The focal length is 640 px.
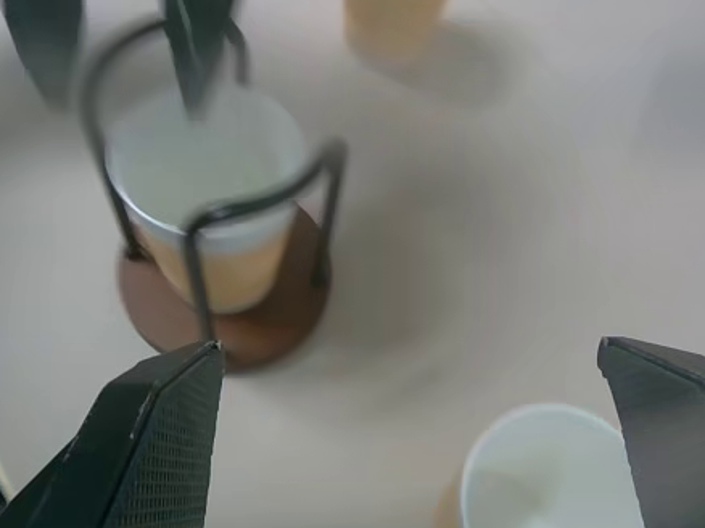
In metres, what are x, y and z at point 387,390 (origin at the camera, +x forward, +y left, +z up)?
(0.309, -0.017, -0.062)

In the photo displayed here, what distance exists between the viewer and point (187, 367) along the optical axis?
0.09 m

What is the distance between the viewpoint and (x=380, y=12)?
0.37 metres

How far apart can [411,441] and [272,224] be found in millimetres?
133

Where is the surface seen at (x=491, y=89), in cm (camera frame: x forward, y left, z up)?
(41.3, -8.9, 11.1)

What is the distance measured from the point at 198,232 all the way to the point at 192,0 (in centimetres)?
7.0

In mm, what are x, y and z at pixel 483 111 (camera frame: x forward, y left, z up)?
(404, -82, 95)

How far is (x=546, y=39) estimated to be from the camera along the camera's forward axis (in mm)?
440

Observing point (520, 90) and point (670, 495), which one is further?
point (520, 90)

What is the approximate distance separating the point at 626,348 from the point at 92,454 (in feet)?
0.25

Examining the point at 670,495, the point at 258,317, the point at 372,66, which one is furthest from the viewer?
the point at 372,66

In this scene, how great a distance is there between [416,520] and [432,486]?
0.02 m

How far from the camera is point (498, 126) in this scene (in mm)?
400

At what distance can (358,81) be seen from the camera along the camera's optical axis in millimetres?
398

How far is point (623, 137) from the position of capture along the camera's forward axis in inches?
16.19

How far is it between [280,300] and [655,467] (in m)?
0.24

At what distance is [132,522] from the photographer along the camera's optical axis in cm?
6.3

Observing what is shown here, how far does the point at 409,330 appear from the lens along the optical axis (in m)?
0.32

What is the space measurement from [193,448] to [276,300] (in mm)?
231

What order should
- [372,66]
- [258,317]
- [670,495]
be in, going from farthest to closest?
[372,66] → [258,317] → [670,495]

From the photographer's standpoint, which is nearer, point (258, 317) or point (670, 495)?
point (670, 495)

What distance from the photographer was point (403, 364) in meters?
0.32

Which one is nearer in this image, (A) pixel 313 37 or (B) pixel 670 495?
(B) pixel 670 495
